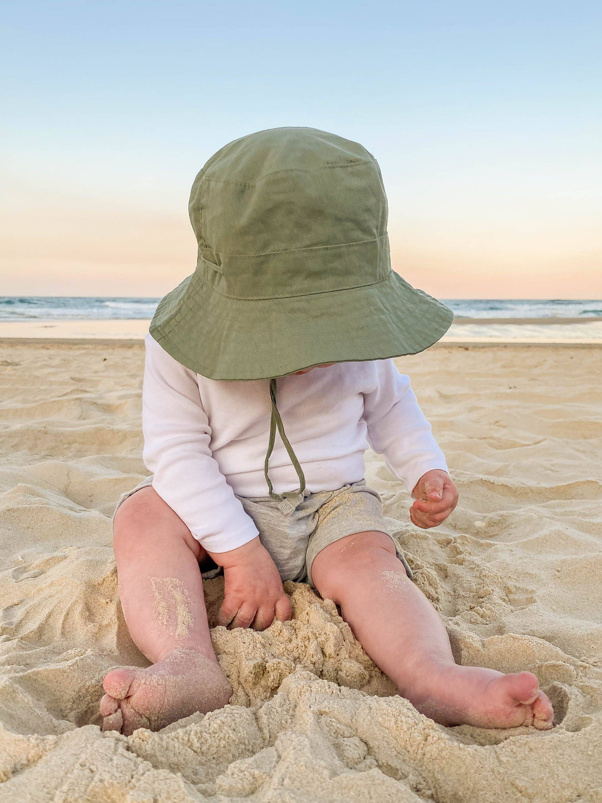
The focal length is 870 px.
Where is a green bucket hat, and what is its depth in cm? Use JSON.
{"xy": [291, 268], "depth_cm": 68.1}
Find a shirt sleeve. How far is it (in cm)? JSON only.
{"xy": [187, 455], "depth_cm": 77.4}
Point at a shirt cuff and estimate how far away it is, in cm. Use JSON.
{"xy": [228, 538], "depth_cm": 75.0}
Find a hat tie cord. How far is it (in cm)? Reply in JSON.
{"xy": [287, 496], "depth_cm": 80.7}
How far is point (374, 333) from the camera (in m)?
0.687
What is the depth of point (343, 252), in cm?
68.9
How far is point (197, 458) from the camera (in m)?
0.778
